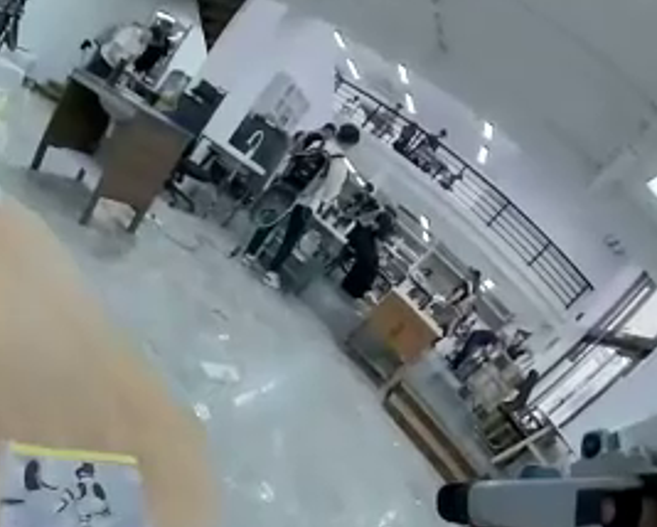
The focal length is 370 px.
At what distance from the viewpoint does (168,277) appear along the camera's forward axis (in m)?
2.022

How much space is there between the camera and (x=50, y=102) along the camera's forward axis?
12.128 ft

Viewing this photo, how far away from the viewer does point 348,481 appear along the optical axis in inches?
64.21

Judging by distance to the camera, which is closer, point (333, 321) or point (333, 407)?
point (333, 407)

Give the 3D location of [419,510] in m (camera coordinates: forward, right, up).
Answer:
(1.955, 0.637, -1.389)

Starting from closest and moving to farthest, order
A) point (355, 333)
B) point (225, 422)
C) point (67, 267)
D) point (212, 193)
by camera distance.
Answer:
point (67, 267)
point (225, 422)
point (355, 333)
point (212, 193)

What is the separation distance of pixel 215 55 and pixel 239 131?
1.082m

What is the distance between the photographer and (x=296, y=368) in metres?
2.247

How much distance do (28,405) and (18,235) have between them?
0.476 meters

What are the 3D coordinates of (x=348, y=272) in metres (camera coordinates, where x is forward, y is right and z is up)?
(4.380, 0.218, -0.093)

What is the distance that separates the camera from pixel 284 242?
11.321 ft

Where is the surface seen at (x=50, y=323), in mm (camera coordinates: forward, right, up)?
(494, -446, -71)

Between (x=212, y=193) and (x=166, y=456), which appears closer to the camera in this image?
(x=166, y=456)

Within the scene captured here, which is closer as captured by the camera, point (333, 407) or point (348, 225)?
point (333, 407)

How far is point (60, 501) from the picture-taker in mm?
261

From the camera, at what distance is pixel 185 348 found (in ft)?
5.073

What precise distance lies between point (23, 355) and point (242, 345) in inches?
63.06

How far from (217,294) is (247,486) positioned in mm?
1410

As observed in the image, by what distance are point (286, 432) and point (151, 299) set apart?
0.924 m

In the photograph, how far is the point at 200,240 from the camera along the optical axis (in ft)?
9.906

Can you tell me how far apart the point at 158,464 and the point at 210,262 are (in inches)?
94.84

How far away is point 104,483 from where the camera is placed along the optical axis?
0.323m

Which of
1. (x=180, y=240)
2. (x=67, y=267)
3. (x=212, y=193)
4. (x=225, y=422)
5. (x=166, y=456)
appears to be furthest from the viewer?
(x=212, y=193)
